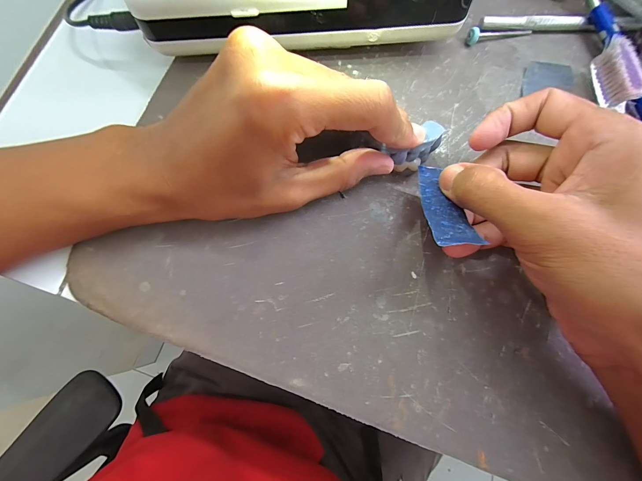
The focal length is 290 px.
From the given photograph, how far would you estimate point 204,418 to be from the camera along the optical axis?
0.35m

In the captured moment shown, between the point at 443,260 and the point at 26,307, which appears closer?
the point at 443,260

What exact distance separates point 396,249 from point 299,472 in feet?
0.97

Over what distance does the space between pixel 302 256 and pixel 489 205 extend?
0.10 meters

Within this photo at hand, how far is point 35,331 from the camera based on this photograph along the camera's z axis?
0.47 metres

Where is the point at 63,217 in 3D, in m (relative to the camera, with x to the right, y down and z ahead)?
(-0.123, -0.011, 0.137)

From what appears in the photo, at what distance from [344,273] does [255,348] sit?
6.5cm

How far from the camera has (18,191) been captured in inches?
5.21

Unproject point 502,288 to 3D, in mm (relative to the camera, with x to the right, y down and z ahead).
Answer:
(104, 27, 165)

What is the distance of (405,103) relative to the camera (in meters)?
0.19

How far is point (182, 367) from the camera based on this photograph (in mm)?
422

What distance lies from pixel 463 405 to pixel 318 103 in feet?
0.54

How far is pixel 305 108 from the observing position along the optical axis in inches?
4.14

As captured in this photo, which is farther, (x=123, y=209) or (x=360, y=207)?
(x=360, y=207)

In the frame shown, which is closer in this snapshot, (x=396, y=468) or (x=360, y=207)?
(x=360, y=207)

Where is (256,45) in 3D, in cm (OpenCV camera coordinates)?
(-2.4, -7.3, 10.7)

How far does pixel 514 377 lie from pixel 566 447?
0.04 meters

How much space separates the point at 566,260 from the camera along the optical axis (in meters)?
0.10

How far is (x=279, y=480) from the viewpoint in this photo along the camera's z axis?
29.7cm

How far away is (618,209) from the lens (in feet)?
0.34

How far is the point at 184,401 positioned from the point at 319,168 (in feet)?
1.28

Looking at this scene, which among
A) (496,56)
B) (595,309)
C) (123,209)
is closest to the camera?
(595,309)

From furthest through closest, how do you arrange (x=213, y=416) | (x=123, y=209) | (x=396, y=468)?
(x=396, y=468)
(x=213, y=416)
(x=123, y=209)
